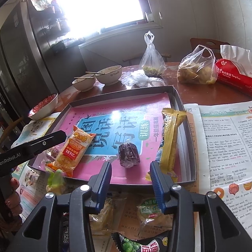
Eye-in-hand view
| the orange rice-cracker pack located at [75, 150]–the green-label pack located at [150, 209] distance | 15.0 cm |
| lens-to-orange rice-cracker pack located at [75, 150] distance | 19.0 cm |
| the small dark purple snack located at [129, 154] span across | 2.7 cm |
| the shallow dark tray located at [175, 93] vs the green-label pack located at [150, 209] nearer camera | the green-label pack |
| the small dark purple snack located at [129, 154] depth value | 16.0 cm |
